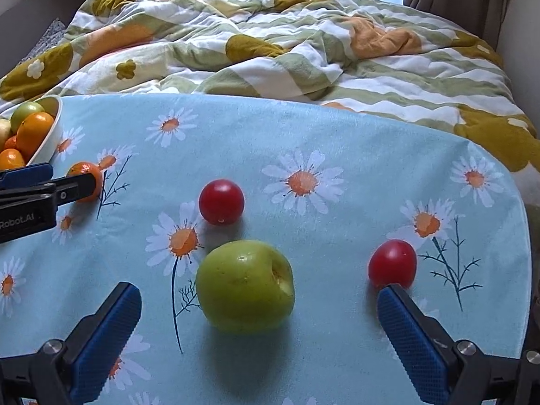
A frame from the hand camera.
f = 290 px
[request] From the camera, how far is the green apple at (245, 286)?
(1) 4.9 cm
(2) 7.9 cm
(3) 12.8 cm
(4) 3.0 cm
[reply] (3)
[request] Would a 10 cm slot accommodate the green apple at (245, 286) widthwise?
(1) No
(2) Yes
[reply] (2)
